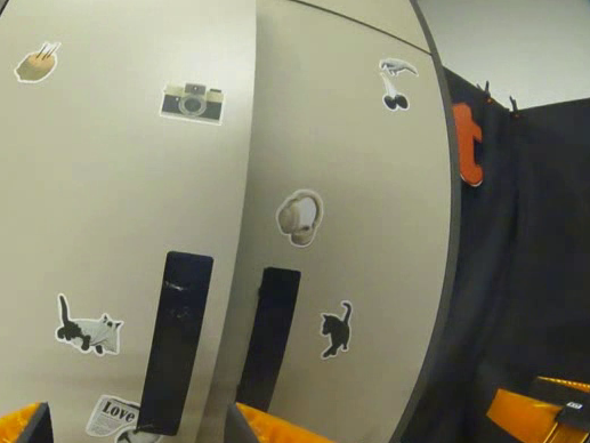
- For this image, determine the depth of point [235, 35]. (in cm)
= 23.5
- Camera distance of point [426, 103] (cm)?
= 38.4
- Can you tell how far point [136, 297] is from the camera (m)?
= 0.198
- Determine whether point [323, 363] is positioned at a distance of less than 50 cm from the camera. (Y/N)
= Y
